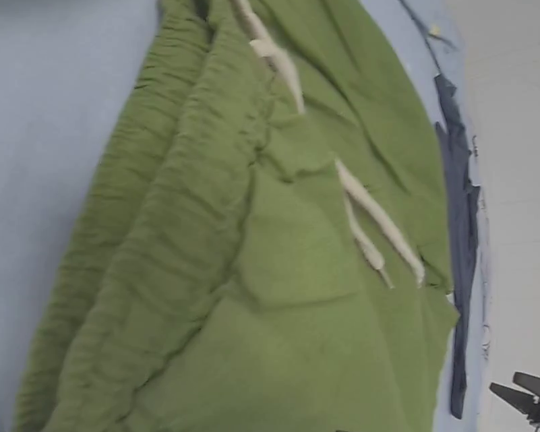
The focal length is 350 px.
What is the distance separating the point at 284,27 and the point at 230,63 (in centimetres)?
7.4

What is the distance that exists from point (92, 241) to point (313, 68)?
0.158 m

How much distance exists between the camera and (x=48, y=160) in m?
0.097

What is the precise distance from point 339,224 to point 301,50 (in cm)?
10.3

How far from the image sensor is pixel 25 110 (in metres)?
0.093

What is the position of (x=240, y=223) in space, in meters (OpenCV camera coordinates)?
(-0.009, 0.002, 0.107)

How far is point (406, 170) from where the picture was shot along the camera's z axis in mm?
273

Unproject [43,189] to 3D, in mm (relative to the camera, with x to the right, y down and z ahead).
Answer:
(-69, -10, 94)

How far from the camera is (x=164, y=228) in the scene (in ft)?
0.303

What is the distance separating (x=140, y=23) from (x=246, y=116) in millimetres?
71

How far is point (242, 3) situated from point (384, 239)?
0.162 metres

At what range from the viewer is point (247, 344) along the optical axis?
9.7 cm

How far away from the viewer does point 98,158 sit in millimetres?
113

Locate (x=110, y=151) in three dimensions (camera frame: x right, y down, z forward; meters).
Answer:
(-0.051, -0.023, 0.108)

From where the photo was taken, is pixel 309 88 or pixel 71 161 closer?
pixel 71 161

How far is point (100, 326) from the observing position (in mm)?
78

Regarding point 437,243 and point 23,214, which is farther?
point 437,243

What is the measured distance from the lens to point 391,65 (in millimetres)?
241

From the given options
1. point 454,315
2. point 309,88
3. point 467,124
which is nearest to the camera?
point 309,88

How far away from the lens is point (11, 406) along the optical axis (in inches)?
2.79

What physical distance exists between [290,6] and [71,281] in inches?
7.25

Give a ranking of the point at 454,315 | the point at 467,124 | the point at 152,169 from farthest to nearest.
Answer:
the point at 467,124 → the point at 454,315 → the point at 152,169

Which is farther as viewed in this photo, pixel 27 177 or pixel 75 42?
pixel 75 42
